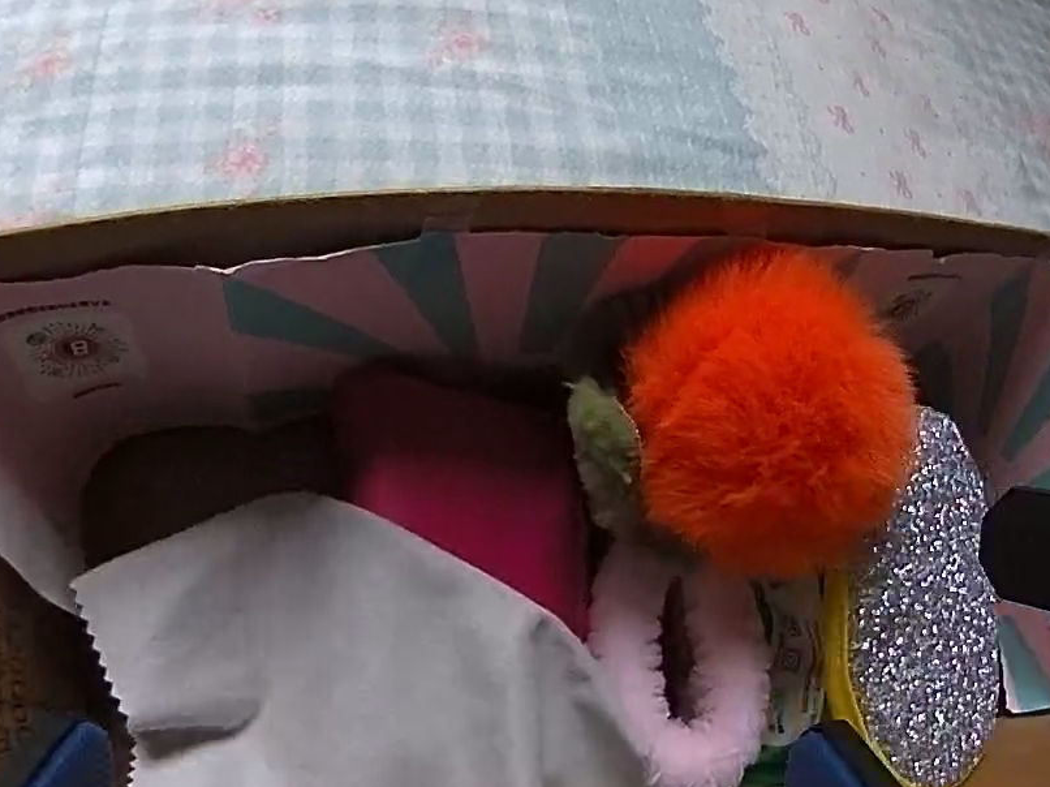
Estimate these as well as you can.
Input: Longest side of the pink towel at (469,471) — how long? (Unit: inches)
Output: around 3 inches
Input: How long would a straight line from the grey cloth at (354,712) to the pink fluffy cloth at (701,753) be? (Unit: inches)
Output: around 3 inches
